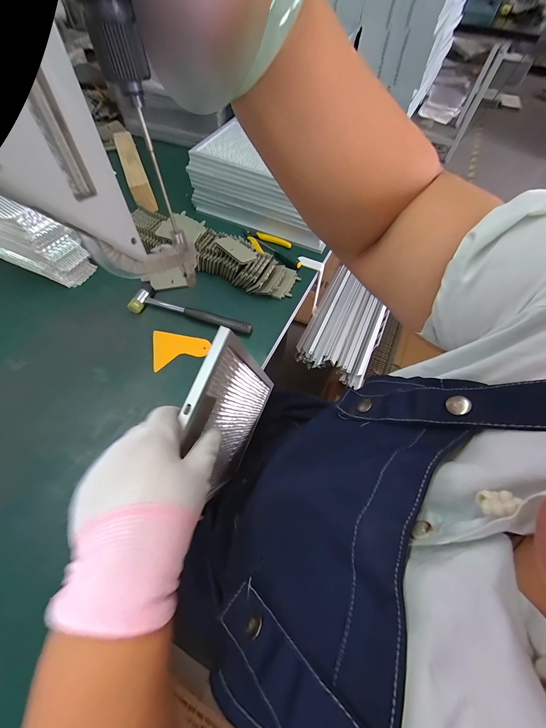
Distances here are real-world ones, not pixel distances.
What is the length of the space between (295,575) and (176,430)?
13.0cm

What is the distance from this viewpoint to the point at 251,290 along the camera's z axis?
545 mm

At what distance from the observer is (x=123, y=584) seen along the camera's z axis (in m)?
0.14

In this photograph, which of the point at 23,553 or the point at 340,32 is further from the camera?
the point at 23,553

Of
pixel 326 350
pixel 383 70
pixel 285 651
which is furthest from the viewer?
pixel 383 70

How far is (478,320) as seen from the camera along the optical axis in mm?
187

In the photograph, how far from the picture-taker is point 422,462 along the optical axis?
174 mm

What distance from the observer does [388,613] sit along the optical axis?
139mm

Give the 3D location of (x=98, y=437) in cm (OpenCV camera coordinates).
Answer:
(-26.3, 11.2, 40.9)

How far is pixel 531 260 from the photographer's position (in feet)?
0.54

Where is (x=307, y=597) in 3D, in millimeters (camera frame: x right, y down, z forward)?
(21, 144, 166)

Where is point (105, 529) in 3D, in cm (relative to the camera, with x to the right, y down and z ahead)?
(-9.6, 9.5, 15.5)

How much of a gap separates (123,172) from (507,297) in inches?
31.75

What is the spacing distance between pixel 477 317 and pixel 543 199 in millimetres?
82

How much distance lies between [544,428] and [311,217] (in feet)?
0.74

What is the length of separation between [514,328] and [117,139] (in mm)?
964

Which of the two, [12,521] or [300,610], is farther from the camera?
[12,521]

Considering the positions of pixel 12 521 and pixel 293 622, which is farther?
pixel 12 521

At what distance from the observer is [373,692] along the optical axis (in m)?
0.13

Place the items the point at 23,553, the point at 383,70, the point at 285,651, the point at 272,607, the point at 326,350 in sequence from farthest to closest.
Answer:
1. the point at 383,70
2. the point at 326,350
3. the point at 23,553
4. the point at 272,607
5. the point at 285,651

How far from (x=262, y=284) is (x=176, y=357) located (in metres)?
0.21

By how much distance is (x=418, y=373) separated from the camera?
0.757 ft

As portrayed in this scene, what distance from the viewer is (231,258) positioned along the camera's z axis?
1.761ft
